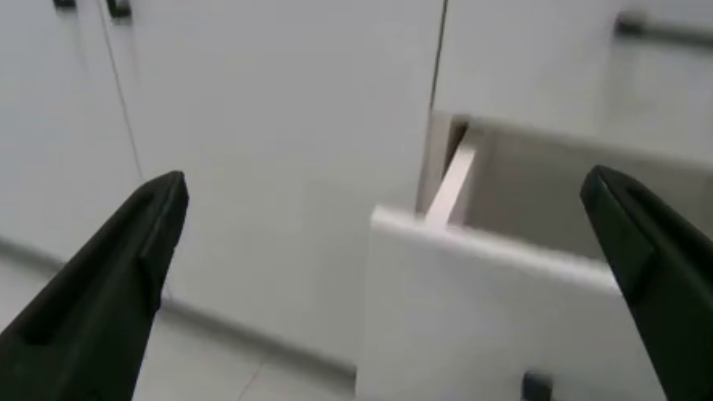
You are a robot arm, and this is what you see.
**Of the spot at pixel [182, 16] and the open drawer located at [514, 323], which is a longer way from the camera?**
The spot at pixel [182, 16]

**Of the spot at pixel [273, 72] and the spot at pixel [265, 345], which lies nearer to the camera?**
The spot at pixel [273, 72]

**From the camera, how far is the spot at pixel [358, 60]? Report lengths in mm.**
About 502 mm

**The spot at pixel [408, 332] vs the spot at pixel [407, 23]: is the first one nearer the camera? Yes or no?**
Yes

